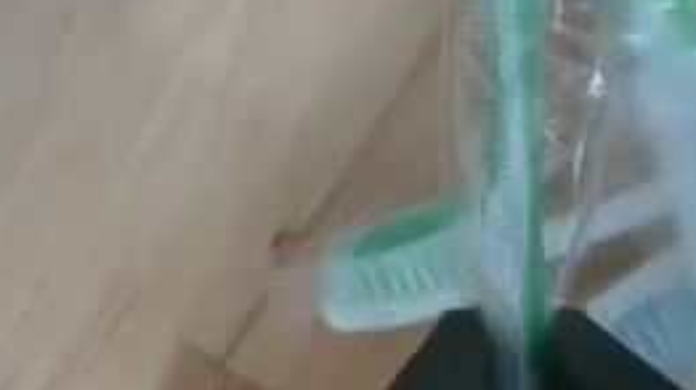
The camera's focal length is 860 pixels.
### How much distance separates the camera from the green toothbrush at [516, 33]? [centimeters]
14.2 centimeters

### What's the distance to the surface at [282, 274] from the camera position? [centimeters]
14.9 centimeters

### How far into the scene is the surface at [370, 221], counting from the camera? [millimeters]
147 millimeters

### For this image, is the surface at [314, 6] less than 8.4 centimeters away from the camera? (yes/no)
no

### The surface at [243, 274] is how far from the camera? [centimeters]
14.9 centimeters

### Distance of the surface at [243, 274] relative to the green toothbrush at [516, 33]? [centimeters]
6.2 centimeters

